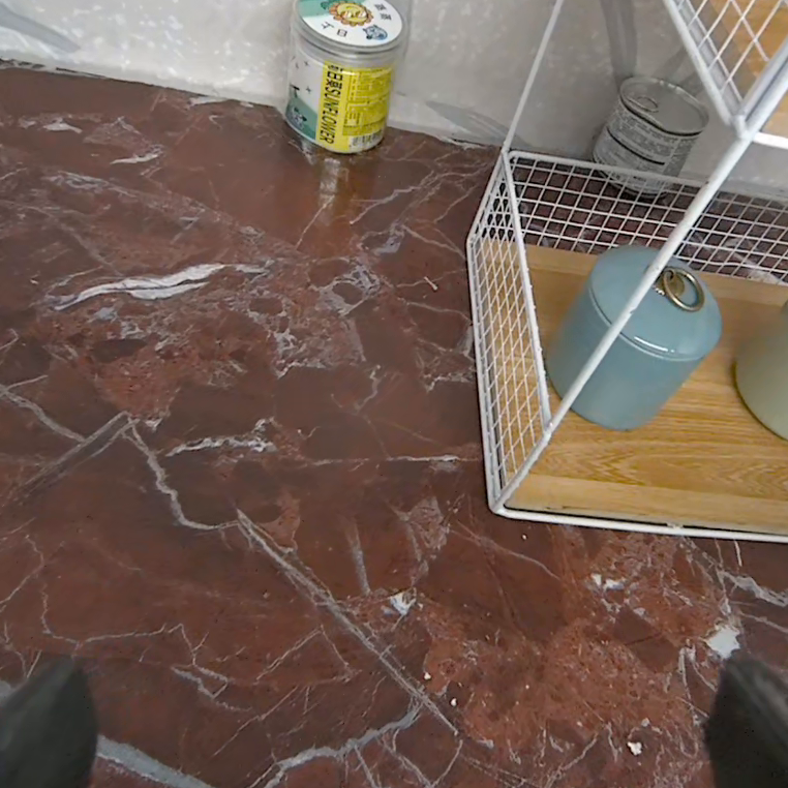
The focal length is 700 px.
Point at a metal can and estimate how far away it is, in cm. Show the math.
Location: (344, 18)
Endpoints: (289, 64), (392, 73)
Span in pixels = √((392 − 289)² + (73 − 64)²) = 103 px
Real span ≈ 7.5 cm
Distance from the camera = focal length × real span ÷ span in pixels = 700 × 7.5 ÷ 103 = 51.0 cm
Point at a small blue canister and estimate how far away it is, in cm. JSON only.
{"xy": [668, 337], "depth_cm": 36.2}
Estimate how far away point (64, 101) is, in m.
0.51
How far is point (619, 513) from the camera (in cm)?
38.9
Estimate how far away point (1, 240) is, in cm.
42.2
